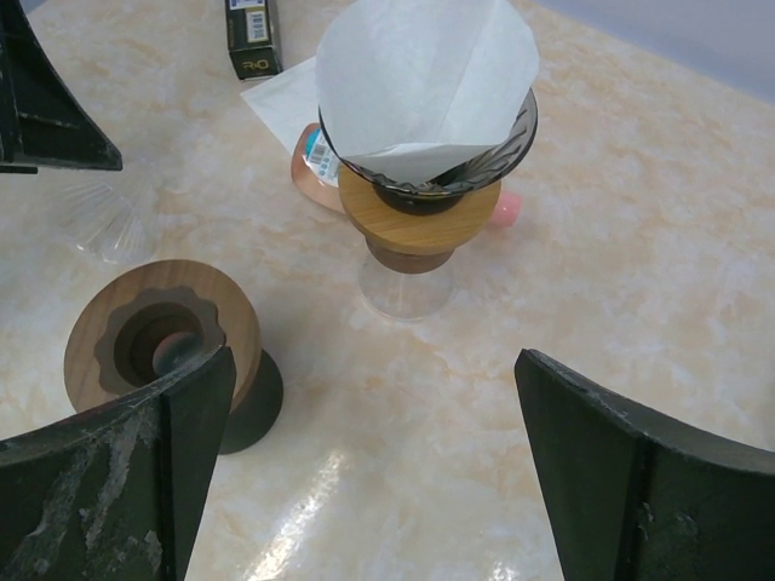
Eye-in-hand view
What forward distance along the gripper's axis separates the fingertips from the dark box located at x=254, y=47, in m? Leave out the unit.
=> 0.418
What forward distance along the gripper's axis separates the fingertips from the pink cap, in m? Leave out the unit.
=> 0.234
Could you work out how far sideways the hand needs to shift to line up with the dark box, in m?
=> left: 0.129
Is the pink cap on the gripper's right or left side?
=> right
